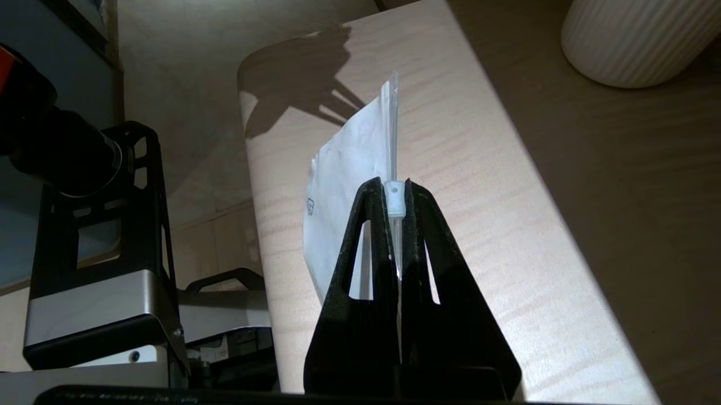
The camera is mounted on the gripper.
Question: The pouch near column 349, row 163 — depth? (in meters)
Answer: 0.143 m

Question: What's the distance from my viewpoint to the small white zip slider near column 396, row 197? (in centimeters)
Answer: 10.9 cm

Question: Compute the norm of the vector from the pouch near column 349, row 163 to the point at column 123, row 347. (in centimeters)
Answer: 40.1 cm

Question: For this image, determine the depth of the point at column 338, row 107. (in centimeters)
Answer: 29.8 cm

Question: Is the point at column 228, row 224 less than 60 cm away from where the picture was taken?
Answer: nope

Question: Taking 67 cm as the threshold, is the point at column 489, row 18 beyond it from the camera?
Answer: nope

